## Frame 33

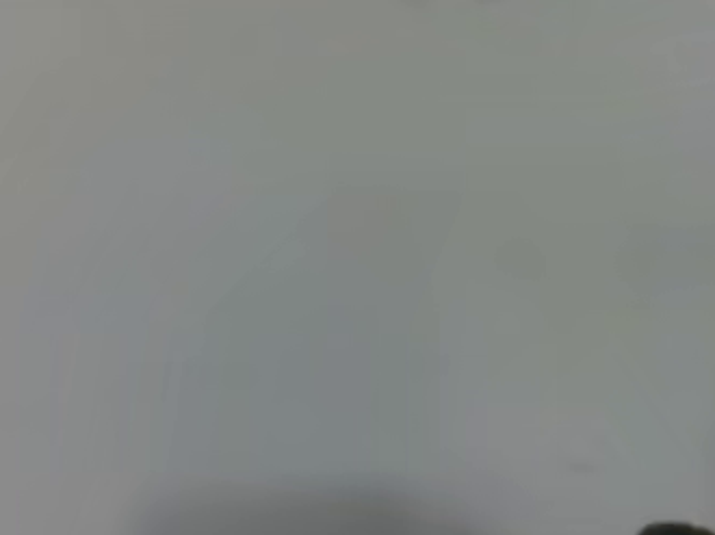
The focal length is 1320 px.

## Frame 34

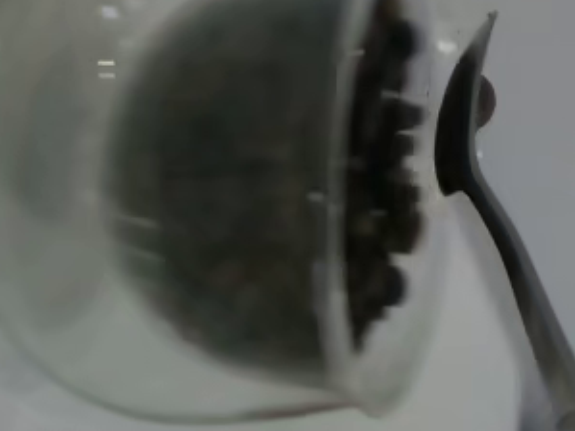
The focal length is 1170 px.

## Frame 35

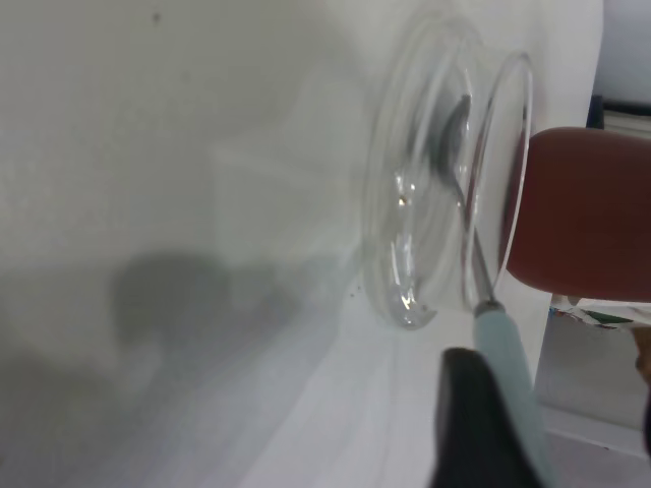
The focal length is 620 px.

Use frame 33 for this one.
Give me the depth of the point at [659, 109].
About 53.0 cm.
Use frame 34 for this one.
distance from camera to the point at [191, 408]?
About 32.2 cm.
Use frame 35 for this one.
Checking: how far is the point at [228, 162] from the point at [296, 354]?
About 5.5 cm.
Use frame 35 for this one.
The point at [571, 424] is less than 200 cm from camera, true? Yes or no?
Yes.
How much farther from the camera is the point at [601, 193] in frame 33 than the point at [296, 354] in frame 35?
38.6 cm.
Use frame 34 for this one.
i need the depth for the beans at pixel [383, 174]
About 22.5 cm.
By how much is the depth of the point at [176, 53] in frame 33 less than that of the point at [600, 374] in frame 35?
80.6 cm.
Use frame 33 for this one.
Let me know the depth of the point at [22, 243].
About 52.6 cm.
